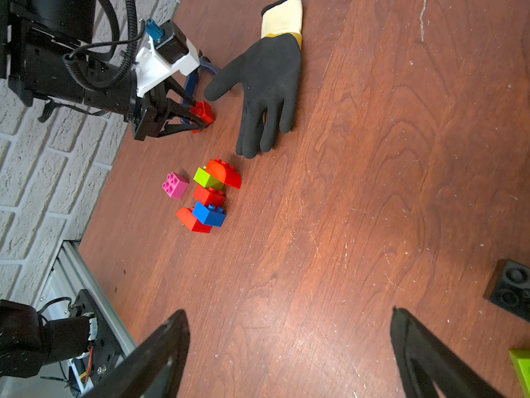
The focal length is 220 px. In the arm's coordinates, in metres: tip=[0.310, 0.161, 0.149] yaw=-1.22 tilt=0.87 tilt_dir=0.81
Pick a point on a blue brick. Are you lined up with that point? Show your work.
Blue brick: pixel (211, 214)
Spot straight below the gripper: (361, 292)
Error right in the image ≈ -0.189 m
Error up in the image ≈ 0.085 m
Image right, in the arm's axes = (cos(yaw), sin(yaw)) = (cos(-1.22), sin(-1.22)) = (0.344, -0.939)
Image up, in the arm's axes = (-sin(yaw), cos(yaw)) = (0.939, 0.344)
Move = error right × image right + error up × image up = -0.189 × (0.344, -0.939) + 0.085 × (0.939, 0.344) = (0.015, 0.207) m
Goal = tip + move = (0.310, 0.161) + (0.015, 0.207) = (0.325, 0.368) m
Distance to move = √(0.015² + 0.207²) = 0.208 m
Lined up (within 0.02 m)? 0.208 ≥ 0.02, so no
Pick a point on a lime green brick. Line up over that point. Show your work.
Lime green brick: pixel (204, 178)
Spot straight below the gripper: (361, 292)
Error right in the image ≈ -0.203 m
Error up in the image ≈ 0.134 m
Image right, in the arm's axes = (cos(yaw), sin(yaw)) = (cos(-1.22), sin(-1.22)) = (0.344, -0.939)
Image up, in the arm's axes = (-sin(yaw), cos(yaw)) = (0.939, 0.344)
Move = error right × image right + error up × image up = -0.203 × (0.344, -0.939) + 0.134 × (0.939, 0.344) = (0.056, 0.237) m
Goal = tip + move = (0.310, 0.161) + (0.056, 0.237) = (0.366, 0.398) m
Distance to move = √(0.056² + 0.237²) = 0.244 m
Already lined up (within 0.02 m)? 0.244 ≥ 0.02, so no
